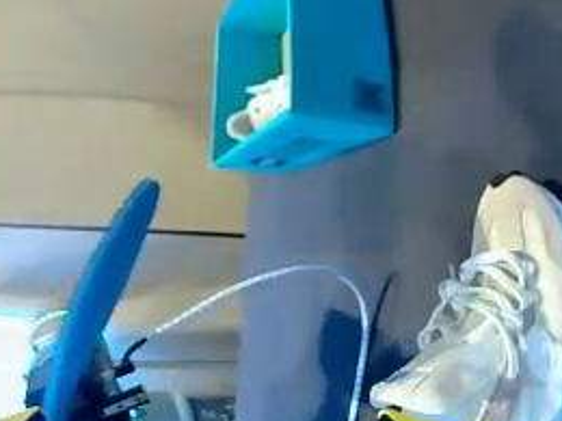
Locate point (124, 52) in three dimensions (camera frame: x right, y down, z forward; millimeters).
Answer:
(-735, -785, 2032)

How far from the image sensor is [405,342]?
48.8 cm

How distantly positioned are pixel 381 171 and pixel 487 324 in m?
0.321

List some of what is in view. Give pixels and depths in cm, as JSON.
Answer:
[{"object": "shoe", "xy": [506, 316], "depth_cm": 26.0}, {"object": "insole", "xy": [74, 344], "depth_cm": 20.2}]

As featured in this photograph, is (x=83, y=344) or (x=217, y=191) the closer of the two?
(x=83, y=344)

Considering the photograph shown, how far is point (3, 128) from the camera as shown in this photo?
177.9cm

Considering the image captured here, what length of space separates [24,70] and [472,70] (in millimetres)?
2093

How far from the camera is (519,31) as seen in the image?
35.0 centimetres

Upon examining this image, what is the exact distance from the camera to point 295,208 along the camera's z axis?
81.4 centimetres

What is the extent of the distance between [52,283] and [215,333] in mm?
842

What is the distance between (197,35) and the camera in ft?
7.090

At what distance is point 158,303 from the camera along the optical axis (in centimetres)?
205.9

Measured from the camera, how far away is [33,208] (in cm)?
170.8

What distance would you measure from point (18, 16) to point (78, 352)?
7.490 ft

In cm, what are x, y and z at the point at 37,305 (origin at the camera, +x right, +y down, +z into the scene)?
(-112.2, 43.2, 186.1)

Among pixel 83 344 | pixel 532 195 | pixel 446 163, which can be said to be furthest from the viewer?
pixel 446 163

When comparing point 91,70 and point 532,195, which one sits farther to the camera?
point 91,70

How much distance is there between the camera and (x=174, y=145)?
203.3cm
